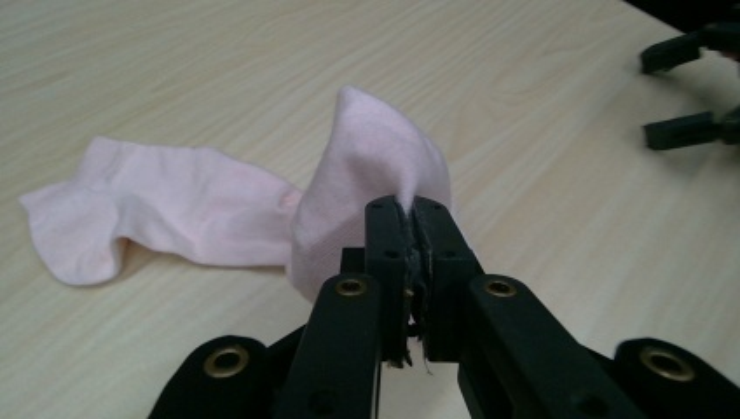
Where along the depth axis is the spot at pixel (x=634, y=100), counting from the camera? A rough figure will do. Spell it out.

three hundred twenty-three millimetres

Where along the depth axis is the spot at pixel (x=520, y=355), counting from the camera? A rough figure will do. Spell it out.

fifty-six millimetres

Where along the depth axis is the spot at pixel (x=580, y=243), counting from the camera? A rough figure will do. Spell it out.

two hundred forty-eight millimetres

